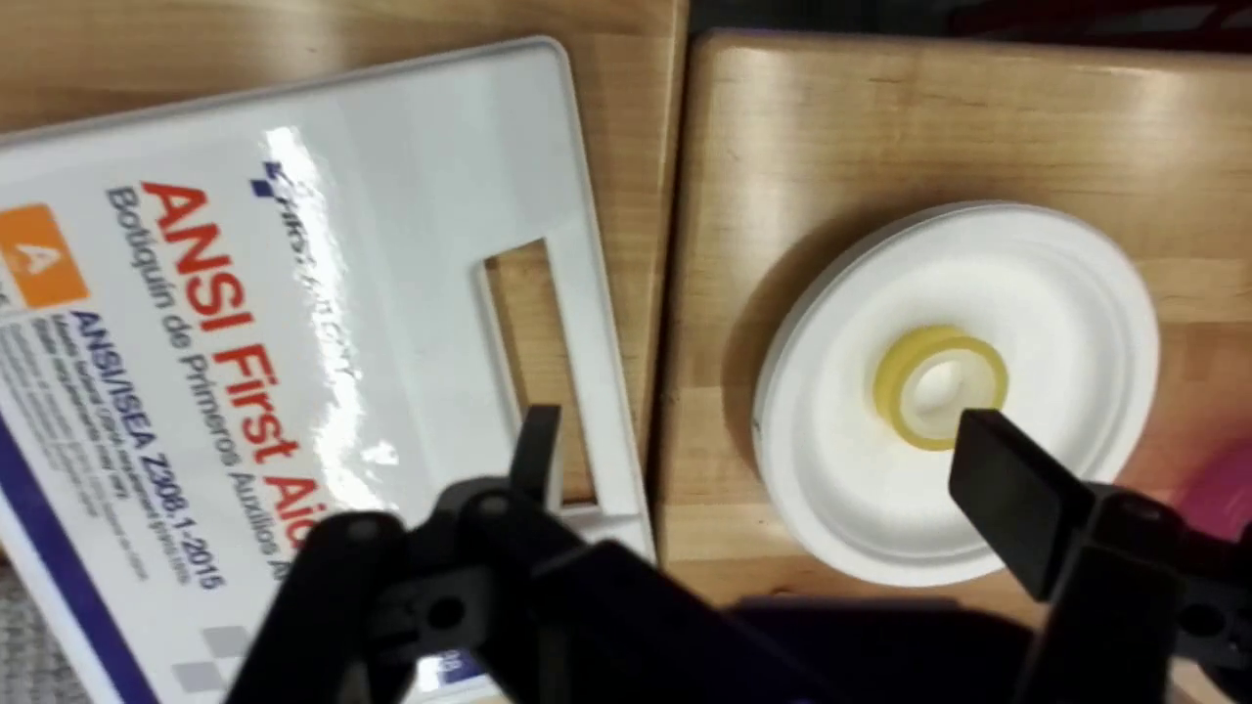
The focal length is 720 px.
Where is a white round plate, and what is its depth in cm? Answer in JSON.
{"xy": [1086, 285], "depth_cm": 26.5}
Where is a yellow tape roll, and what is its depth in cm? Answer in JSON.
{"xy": [893, 382], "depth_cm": 26.4}
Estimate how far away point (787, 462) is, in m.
0.26
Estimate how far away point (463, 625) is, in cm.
11.4
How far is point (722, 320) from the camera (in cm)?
26.7
